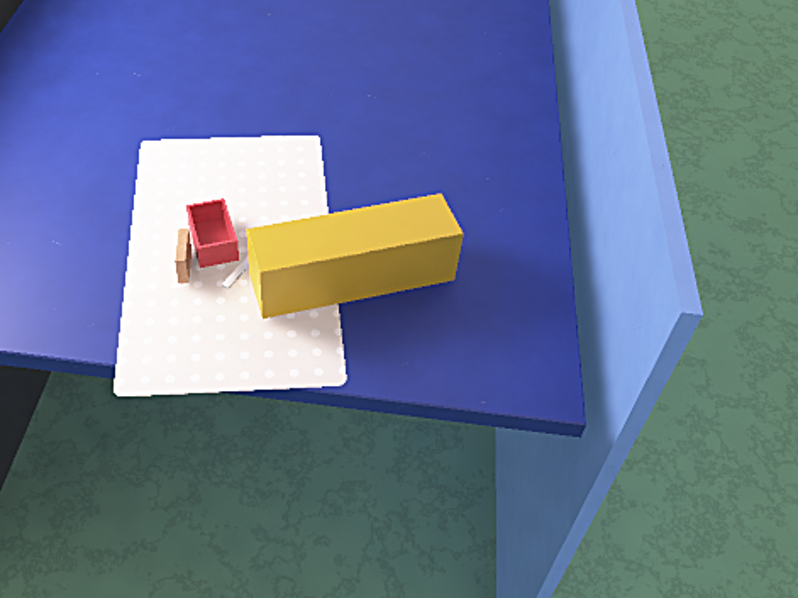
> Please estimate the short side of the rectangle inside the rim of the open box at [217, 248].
5 cm
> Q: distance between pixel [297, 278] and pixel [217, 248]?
13 cm
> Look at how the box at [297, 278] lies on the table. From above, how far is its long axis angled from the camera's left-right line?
19°
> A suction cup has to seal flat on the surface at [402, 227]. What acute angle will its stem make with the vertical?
0°
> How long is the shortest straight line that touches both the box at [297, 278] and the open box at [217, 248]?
3 cm
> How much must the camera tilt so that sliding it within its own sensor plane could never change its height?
40°
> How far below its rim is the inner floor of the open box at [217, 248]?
3 cm
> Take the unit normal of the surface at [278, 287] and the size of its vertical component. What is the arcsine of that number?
0°
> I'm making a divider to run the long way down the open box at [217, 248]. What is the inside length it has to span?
8 cm
